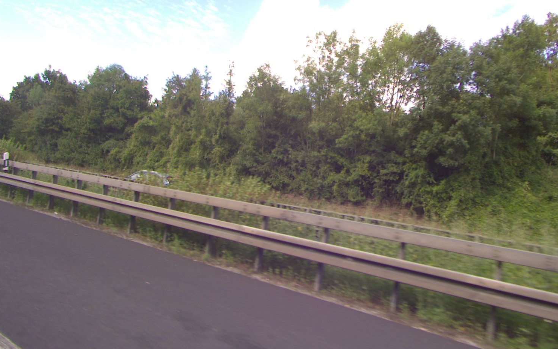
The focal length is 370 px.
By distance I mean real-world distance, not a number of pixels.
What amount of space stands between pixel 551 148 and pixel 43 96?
68205 millimetres

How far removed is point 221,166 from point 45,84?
55519 mm

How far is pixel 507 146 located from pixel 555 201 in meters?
4.59

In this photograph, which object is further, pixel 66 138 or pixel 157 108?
pixel 66 138

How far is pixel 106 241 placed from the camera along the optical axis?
24.5ft

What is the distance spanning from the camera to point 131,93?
46891mm

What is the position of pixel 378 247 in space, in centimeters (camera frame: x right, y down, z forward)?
(209, 147, 765)

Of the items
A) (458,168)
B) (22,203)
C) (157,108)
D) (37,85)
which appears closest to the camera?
(22,203)

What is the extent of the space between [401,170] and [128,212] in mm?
20828

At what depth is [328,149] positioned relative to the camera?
28948 mm

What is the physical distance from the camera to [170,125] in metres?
42.8

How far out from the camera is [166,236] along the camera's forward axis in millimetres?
8578

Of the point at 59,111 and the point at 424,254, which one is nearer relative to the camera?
the point at 424,254

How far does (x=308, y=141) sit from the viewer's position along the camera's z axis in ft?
101

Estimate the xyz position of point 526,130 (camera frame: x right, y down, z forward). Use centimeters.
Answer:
(1761, -305, 2535)

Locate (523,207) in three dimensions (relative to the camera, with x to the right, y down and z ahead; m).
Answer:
(15.40, 2.00, 22.29)

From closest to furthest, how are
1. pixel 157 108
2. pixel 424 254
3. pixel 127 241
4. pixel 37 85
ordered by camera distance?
pixel 424 254, pixel 127 241, pixel 157 108, pixel 37 85

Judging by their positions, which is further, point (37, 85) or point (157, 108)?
point (37, 85)

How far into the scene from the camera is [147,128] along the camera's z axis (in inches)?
1724

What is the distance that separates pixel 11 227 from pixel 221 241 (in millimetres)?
4045

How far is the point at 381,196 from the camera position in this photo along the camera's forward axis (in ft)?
90.3

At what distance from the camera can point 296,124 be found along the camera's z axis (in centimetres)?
3335

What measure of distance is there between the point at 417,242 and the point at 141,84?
48.0 m
